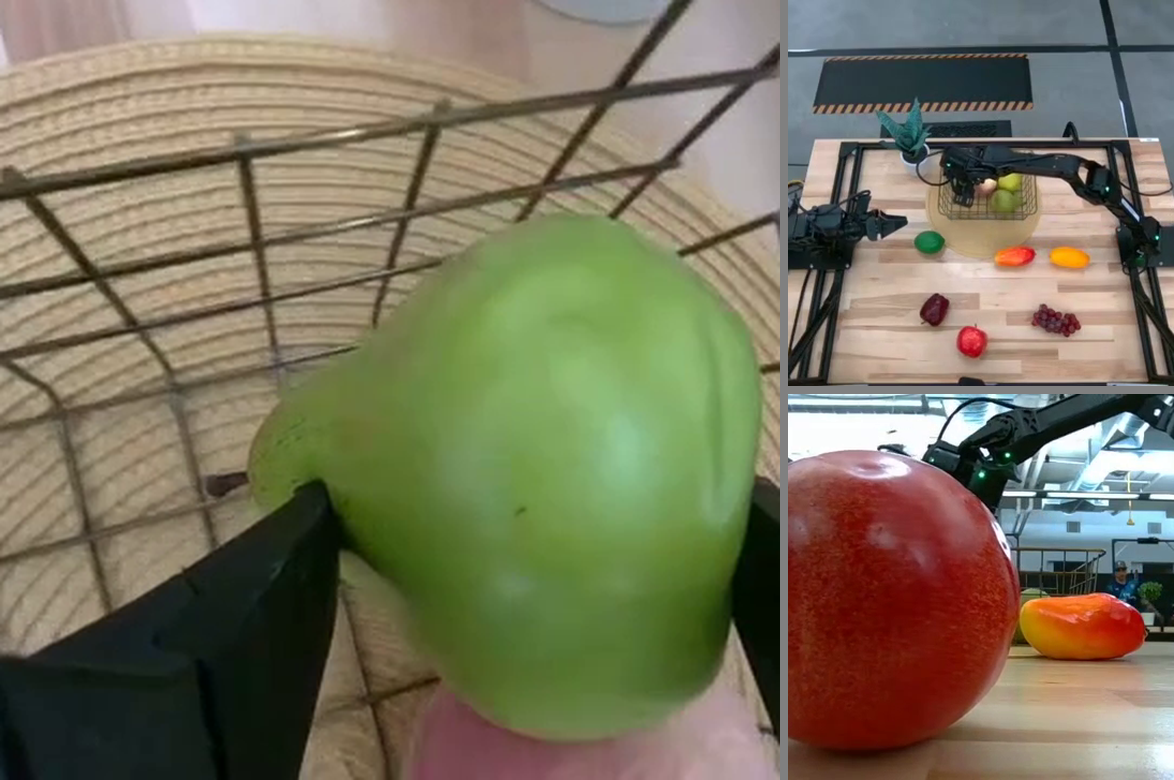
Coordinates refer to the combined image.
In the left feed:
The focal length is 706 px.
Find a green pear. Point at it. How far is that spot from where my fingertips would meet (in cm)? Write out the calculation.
Where the fingertips would meet: pixel (513, 513), depth: about 10.9 cm
Green pear: pixel (540, 453), depth: about 7.9 cm
Forward = object depth - fingertip depth = 7.9 - 10.9 = -3.0 cm
Right of the fingertips: about 0.0 cm
Down from the fingertips: about -1.2 cm
Total distance = sqrt(forward^2 + right^2 + down^2) = sqrt((-3.0)^2 + 0.0^2 + (-1.2)^2) = 3.2 cm
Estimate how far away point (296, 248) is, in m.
0.18
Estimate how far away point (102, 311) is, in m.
0.17
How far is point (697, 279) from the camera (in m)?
0.09
